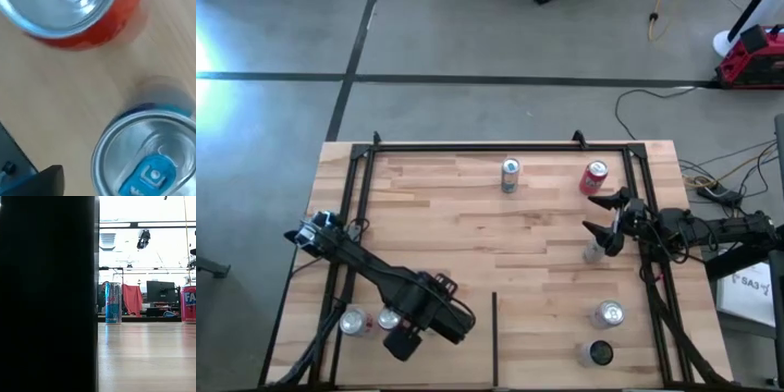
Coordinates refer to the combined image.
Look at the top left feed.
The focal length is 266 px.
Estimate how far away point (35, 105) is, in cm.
24.6
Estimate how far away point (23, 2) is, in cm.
10.1
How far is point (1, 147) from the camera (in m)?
1.31
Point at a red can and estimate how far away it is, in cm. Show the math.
Location: (65, 11)
Edge pixels: (6, 15), (131, 15)
Size in the image = 131 - 6 = 125 px
Actual size ≈ 5.1 cm
Depth = focal length · actual size / size in the image = 266 · 5.1 / 125 = 10.9 cm
